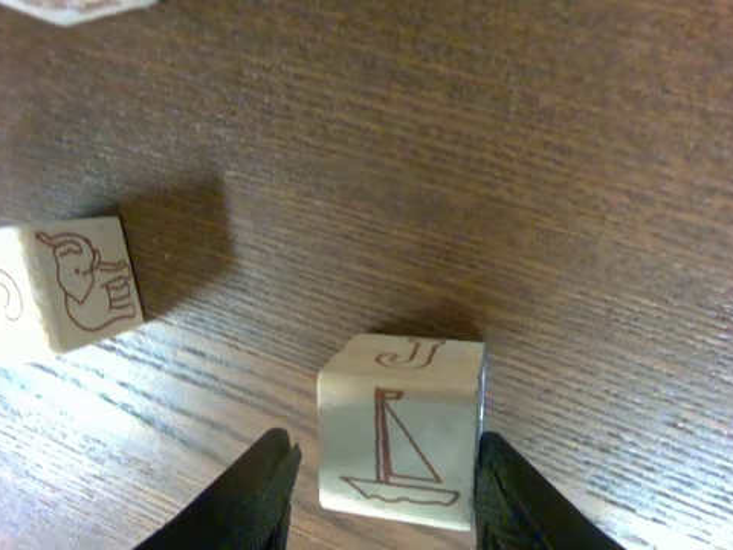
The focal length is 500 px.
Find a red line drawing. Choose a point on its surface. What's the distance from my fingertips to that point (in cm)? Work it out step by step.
Where the fingertips would meet: pixel (379, 455), depth ~ 9.5 cm
Red line drawing: pixel (95, 307), depth ~ 12.1 cm
Forward = object depth - fingertip depth = 12.1 - 9.5 = 2.6 cm
Right of the fingertips ~ -7.0 cm
Down from the fingertips ~ -2.6 cm
Straight-line distance = sqrt(forward**2 + right**2 + down**2) = sqrt(2.6**2 + (-7.0)**2 + (-2.6)**2) = 7.9 cm
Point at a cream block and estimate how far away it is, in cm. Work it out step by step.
Position in the image: (37, 280)
Edge pixels: (24, 226), (51, 356)
Apparent span = sqrt((51 - 24)**2 + (356 - 226)**2) = 133 px
Actual span ~ 2.9 cm
Depth = focal length * actual span / apparent span = 500 * 2.9 / 133 = 10.9 cm
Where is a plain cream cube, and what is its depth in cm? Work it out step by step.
Position in the image: (400, 384)
Edge pixels: (391, 518), (405, 338)
Apparent span = sqrt((405 - 391)**2 + (518 - 338)**2) = 181 px
Actual span ~ 3.6 cm
Depth = focal length * actual span / apparent span = 500 * 3.6 / 181 = 9.9 cm
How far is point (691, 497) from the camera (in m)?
0.110
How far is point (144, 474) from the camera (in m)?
0.148
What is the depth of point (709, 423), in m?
0.106
